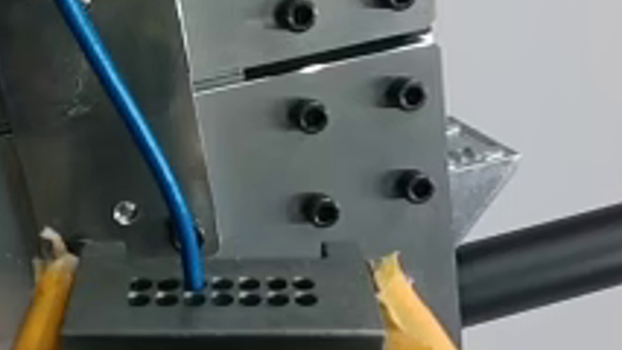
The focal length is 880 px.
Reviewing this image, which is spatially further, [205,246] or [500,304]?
[500,304]

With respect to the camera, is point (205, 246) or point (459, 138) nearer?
point (205, 246)

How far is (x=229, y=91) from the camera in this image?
0.24m

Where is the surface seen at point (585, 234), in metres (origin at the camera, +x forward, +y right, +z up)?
(0.344, 0.101, -0.022)

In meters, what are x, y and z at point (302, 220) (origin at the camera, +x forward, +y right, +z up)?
(0.264, -0.003, -0.014)

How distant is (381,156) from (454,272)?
49mm

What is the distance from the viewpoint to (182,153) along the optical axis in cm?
23.9

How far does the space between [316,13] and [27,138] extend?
0.283 ft

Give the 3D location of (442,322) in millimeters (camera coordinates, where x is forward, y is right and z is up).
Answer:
(292, 42, -48)

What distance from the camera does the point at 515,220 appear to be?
1.110 feet

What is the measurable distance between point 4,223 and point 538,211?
0.20m

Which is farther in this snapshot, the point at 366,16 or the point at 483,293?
the point at 483,293

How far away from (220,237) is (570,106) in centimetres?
14.8

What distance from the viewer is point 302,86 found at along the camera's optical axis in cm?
25.1

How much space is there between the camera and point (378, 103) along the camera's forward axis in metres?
0.26

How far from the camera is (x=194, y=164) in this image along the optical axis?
9.50 inches

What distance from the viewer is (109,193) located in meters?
0.24

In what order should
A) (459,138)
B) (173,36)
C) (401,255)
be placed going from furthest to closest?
(459,138) → (401,255) → (173,36)

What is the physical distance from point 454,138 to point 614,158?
0.237 feet

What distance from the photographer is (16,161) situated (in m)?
0.23

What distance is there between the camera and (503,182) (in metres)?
0.30

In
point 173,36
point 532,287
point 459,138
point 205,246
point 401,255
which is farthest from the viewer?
point 532,287

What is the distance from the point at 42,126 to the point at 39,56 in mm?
19
